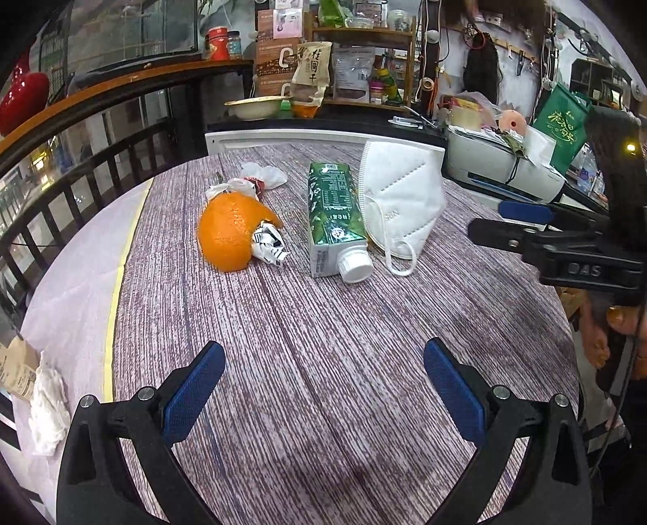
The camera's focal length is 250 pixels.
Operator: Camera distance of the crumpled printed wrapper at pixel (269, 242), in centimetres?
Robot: I'd say 22.9 cm.
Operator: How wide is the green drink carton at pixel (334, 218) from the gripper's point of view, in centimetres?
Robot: My estimate is 4.4 cm.
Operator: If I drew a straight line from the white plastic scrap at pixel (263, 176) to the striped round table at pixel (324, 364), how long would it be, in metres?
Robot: I'd say 0.271 m.
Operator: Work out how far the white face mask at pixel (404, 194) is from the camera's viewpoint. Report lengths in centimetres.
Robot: 22.2 cm.
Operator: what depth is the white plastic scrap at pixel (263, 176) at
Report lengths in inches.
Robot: Looks like 12.9 in.
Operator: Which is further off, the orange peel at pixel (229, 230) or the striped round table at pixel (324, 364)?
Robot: The orange peel is deeper.
